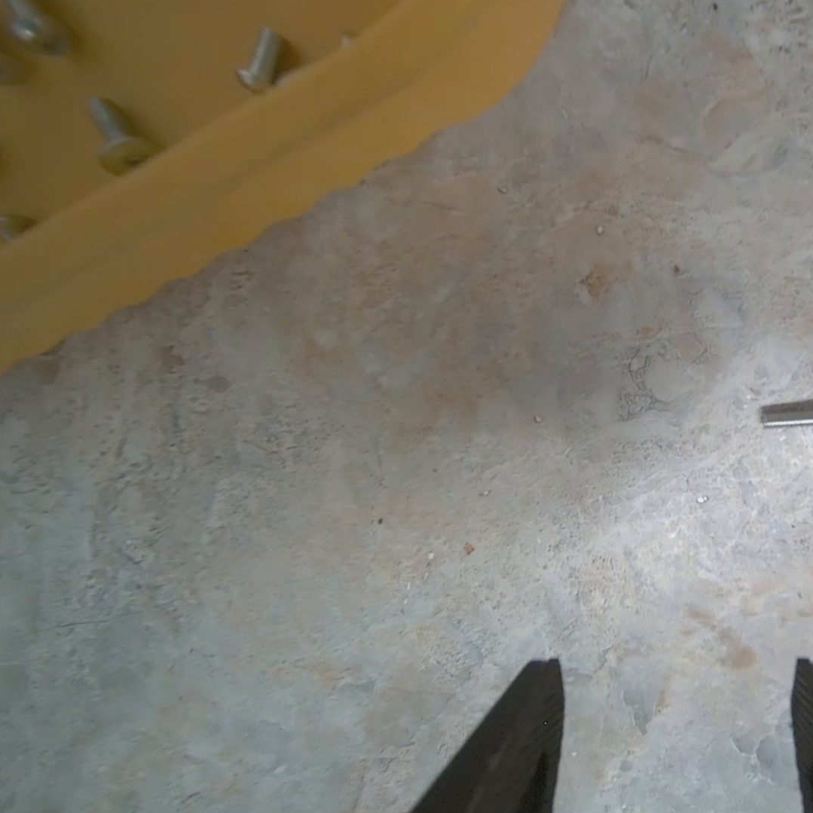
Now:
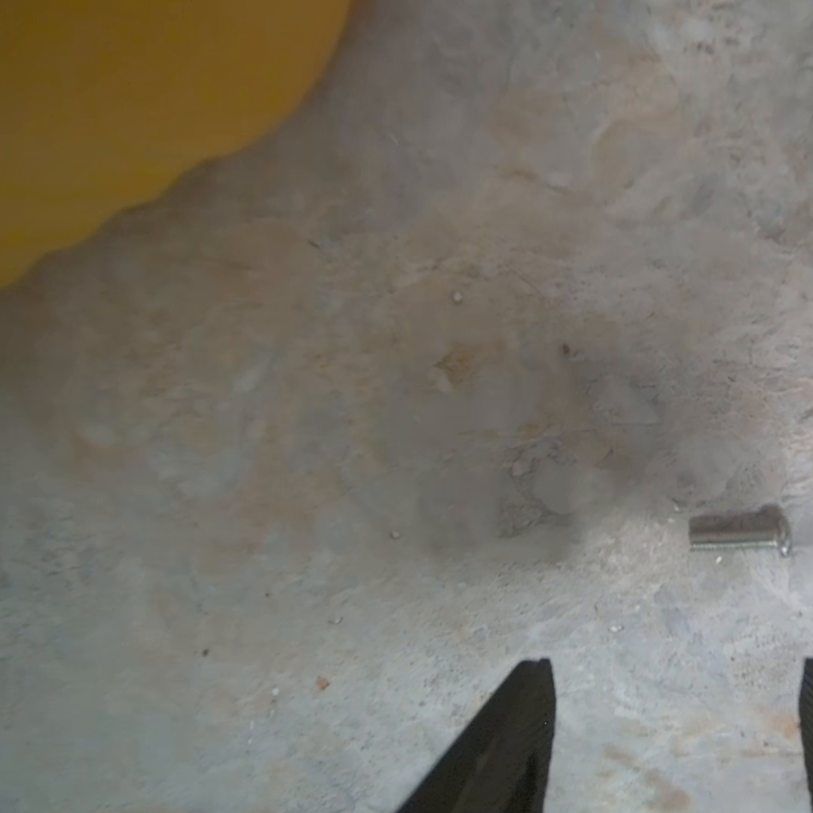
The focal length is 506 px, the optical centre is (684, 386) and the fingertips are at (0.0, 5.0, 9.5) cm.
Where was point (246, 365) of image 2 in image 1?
[441, 282]
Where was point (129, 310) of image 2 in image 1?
[362, 241]
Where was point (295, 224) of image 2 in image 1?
[489, 176]
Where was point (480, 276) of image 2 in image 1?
[617, 213]
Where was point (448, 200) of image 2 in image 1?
[599, 158]
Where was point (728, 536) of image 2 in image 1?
[792, 420]
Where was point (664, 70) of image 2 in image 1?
[755, 65]
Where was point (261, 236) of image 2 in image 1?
[464, 185]
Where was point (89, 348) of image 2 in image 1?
[329, 270]
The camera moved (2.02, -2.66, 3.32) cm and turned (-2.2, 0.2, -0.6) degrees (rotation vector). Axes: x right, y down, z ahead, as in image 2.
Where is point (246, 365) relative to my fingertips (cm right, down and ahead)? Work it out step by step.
Match in image 1: (441, 282)
Lens distortion: small
Without the rotation = (441, 282) rotated by (2.2, -0.2, 0.6) degrees = (438, 259)
Parallax in x = 438 − 246 = 192 px
Pixels from centre = 438 − 684 = -246 px
Depth = (focal length × move right − pixels from centre × move ahead) ÷ parallax = (506 × 2.02 − (-246) × 3.32) ÷ 192 = (1022.12 − (-816.72)) ÷ 192 = 1838.84 ÷ 192 = 9.6 cm
Right of the camera = (x − centre x) × depth ÷ focal length = (246 − 684) × 9.6 ÷ 506 = -8.3 cm
Down from the camera = (y − centre y) × depth ÷ focal length = (365 − 386) × 9.6 ÷ 506 = -0.4 cm
Offset = (right, down, depth) − fingertips = (-8.3, -0.4, 9.6) − (0.0, 5.0, 9.5) = (-8.3, -5.4, 0.1) cm
Would the fingertips close on that exact spot? no
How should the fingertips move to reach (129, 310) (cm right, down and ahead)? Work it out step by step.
Match in image 1: (362, 241)
Lens distortion: small
Without the rotation = (362, 241) rotated by (2.2, -0.2, 0.6) degrees = (357, 216)
Parallax in x = 357 − 129 = 228 px
Pixels from centre = 357 − 684 = -327 px
Depth = (focal length × move right − pixels from centre × move ahead) ÷ parallax = (506 × 2.02 − (-327) × 3.32) ÷ 228 = (1022.12 − (-1085.64)) ÷ 228 = 2107.76 ÷ 228 = 9.2 cm
Right of the camera = (x − centre x) × depth ÷ focal length = (129 − 684) × 9.2 ÷ 506 = -10.1 cm
Down from the camera = (y − centre y) × depth ÷ focal length = (310 − 386) × 9.2 ÷ 506 = -1.4 cm
Offset = (right, down, depth) − fingertips = (-10.1, -1.4, 9.2) − (0.0, 5.0, 9.5) = (-10.1, -6.4, -0.3) cm
Would the fingertips close on that exact spot? no
